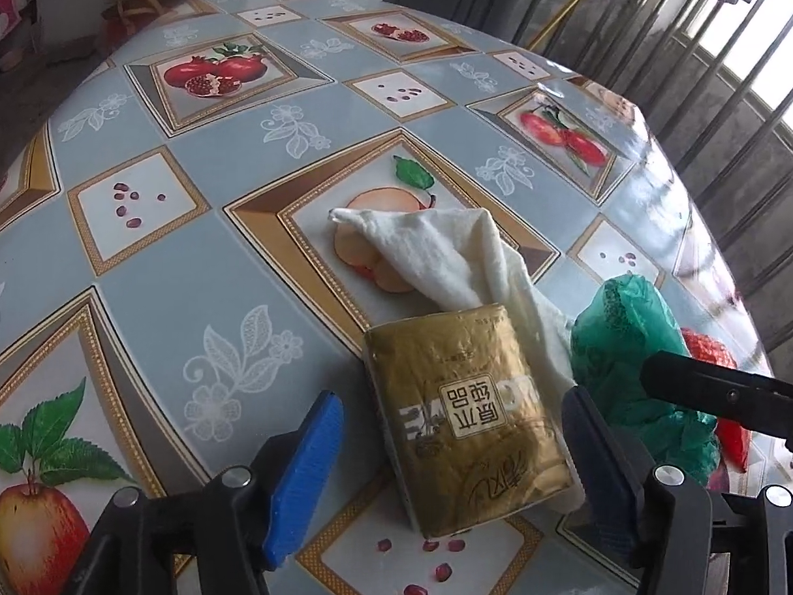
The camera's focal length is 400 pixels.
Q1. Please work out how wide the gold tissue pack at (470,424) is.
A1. Somewhere near 5.3 cm.

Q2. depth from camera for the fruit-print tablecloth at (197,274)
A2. Depth: 14.7 cm.

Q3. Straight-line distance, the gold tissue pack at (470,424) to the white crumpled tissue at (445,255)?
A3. Estimated: 8.0 cm.

